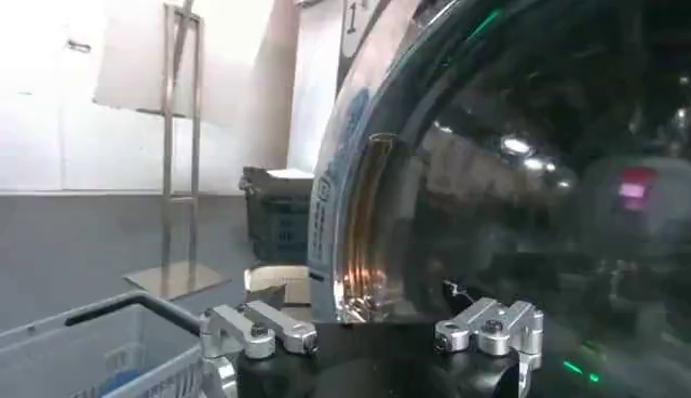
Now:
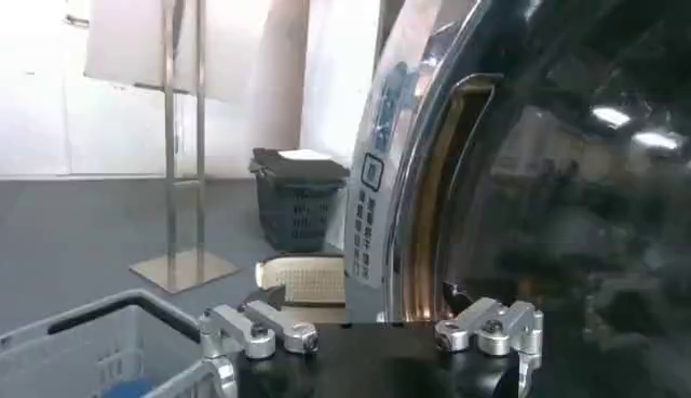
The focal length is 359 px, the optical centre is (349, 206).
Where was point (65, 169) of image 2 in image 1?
[61, 185]
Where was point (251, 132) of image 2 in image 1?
[242, 151]
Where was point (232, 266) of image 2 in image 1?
[221, 277]
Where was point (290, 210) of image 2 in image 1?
[277, 224]
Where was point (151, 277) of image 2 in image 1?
[145, 286]
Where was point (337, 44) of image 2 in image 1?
[322, 74]
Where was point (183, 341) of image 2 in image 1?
[183, 335]
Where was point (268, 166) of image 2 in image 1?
[256, 183]
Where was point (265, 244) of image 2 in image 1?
[253, 257]
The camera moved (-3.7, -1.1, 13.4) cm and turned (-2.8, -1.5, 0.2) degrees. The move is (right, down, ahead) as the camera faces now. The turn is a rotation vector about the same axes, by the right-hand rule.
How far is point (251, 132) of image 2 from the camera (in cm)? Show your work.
Match in image 1: (242, 151)
Lens distortion: small
Corrected for the turn = (242, 151) rotated by (2.8, 1.5, -0.2) degrees = (251, 134)
Shift in y = 134 - 132 = 2 px, too small to triangulate
Depth by eye ≈ 315.0 cm
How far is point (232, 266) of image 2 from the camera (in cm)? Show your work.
Match in image 1: (221, 277)
Lens distortion: small
Corrected for the turn = (221, 277) rotated by (2.8, 1.5, -0.2) degrees = (233, 259)
Shift in y = 259 - 266 = -7 px, too small to triangulate
Depth by eye ≈ 143.3 cm
